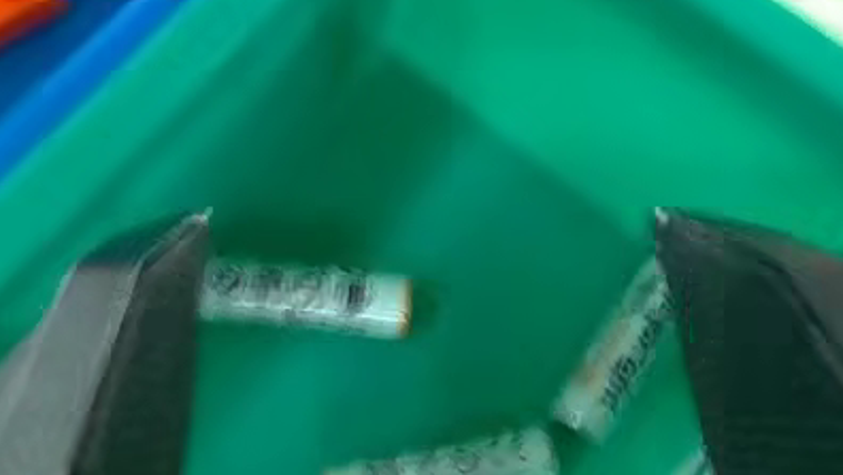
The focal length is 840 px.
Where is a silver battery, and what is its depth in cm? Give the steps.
Location: (241, 290)
Edge pixels: (303, 325), (309, 270)
Size in pixels = √((309 − 303)² + (325 − 270)²) = 55 px
Real size ≈ 1.2 cm
Depth = focal length × real size / size in pixels = 840 × 1.2 / 55 = 18.3 cm
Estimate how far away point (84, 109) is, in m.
0.13
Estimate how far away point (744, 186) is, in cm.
16.4
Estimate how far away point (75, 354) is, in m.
0.07
